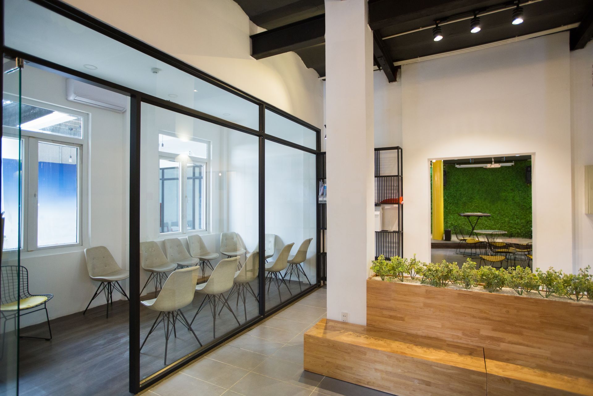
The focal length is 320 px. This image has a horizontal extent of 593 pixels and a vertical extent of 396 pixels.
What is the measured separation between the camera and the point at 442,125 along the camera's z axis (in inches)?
211

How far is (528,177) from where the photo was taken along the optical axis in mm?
11484

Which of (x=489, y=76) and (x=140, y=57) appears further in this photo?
(x=489, y=76)

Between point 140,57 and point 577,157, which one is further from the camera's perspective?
point 577,157

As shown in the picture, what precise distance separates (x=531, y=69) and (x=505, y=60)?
39 centimetres

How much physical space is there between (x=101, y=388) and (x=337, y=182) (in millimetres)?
2858

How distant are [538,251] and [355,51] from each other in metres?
4.01

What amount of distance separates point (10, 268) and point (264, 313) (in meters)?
2.99

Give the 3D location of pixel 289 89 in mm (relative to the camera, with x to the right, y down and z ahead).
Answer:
(-119, -1768, 5148)

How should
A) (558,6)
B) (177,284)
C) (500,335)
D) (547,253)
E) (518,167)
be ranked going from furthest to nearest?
(518,167)
(547,253)
(558,6)
(177,284)
(500,335)

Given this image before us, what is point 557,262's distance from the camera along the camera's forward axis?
4582 millimetres

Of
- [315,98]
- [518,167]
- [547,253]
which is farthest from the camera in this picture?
[518,167]

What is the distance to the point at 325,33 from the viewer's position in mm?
3611

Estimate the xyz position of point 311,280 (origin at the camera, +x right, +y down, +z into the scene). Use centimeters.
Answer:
(28, 154, 587)

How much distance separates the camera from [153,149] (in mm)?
2926

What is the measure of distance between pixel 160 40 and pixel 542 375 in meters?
4.16

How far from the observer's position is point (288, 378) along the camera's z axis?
2895 mm

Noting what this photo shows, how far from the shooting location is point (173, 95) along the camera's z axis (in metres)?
3.09

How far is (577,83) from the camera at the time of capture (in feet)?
15.0

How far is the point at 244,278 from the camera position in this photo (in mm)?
4109

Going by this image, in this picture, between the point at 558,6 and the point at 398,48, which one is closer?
the point at 558,6

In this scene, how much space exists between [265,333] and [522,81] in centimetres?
525

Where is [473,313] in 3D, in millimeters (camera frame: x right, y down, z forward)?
(1540, 1001, 2736)
